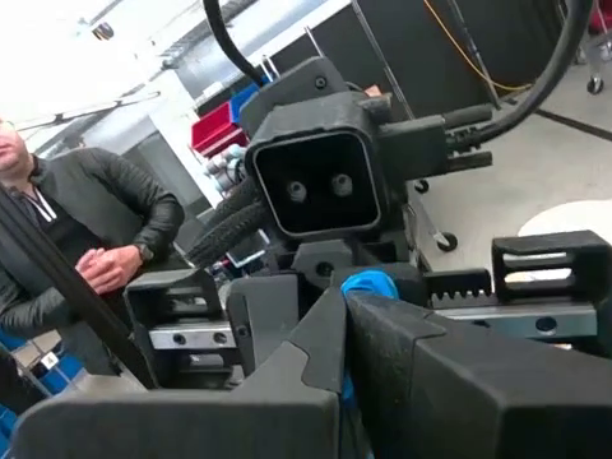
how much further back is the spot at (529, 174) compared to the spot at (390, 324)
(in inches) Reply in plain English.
Along the optical axis, the spot at (529, 174) is offset behind the spot at (390, 324) by 110.2 inches.
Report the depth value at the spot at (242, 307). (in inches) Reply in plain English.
From the lens, the spot at (242, 307) is about 5.8 inches away.
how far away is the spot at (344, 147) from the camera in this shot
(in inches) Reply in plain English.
In camera coordinates, the spot at (344, 147) has a depth of 5.9 inches.
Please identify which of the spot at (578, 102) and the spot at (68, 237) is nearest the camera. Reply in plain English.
Between the spot at (578, 102) and the spot at (68, 237), the one closer to the camera is the spot at (68, 237).
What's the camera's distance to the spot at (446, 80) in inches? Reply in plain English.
The spot at (446, 80) appears at a camera distance of 170.2 inches.
